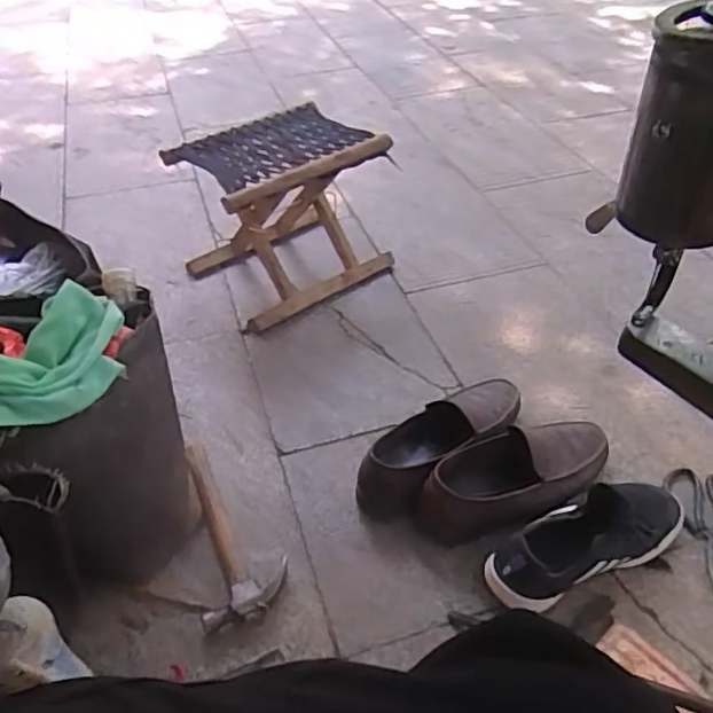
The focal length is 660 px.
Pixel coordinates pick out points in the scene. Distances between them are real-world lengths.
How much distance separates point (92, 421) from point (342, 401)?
0.390 metres

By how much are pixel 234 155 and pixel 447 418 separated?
23.00 inches

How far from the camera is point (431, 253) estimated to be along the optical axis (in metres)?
1.313

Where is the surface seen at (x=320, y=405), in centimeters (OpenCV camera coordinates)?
(-5.4, 7.3, 99.4)

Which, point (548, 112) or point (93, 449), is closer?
point (93, 449)

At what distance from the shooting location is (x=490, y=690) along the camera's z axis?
286mm

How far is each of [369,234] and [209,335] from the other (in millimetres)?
421

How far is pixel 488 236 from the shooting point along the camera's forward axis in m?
1.329

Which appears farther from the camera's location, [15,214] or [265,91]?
[265,91]

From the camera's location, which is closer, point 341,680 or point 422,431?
point 341,680

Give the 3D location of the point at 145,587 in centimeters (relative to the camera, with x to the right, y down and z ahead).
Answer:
(-24.3, 26.6, 76.4)

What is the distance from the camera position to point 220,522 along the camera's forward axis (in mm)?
825

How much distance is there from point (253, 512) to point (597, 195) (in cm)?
97.1

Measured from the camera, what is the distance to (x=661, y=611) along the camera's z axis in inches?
28.86

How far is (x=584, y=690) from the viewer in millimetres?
278

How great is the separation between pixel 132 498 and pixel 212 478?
13.9cm

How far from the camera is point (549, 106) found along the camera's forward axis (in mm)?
1811

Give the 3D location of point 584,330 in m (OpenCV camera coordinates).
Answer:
(0.380, -0.043, 1.110)

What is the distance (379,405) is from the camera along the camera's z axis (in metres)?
0.988

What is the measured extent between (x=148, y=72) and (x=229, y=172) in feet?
5.072

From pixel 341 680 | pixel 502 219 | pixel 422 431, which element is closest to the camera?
pixel 341 680

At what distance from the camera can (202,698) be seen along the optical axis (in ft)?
0.968

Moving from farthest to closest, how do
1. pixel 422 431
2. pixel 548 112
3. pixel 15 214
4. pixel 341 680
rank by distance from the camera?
pixel 548 112
pixel 15 214
pixel 422 431
pixel 341 680
